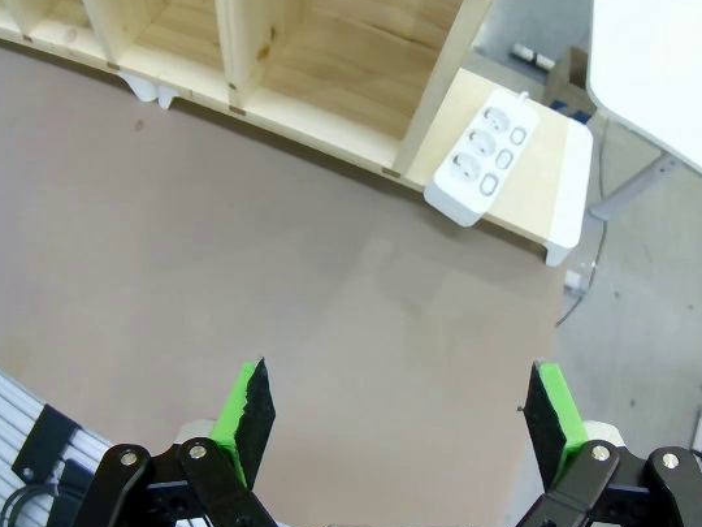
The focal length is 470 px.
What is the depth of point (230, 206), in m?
0.537
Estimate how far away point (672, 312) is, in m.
1.660
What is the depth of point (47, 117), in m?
0.527
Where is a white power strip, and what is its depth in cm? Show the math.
Location: (464, 186)
Edge pixels: (460, 137), (511, 171)
Size in pixels = sqrt((511 - 460)^2 + (171 - 137)^2) = 61 px
Physical size ≈ 6.9 cm
Distance from the camera = focal length * physical size / size in pixels = 470 * 6.9 / 61 = 53.2 cm
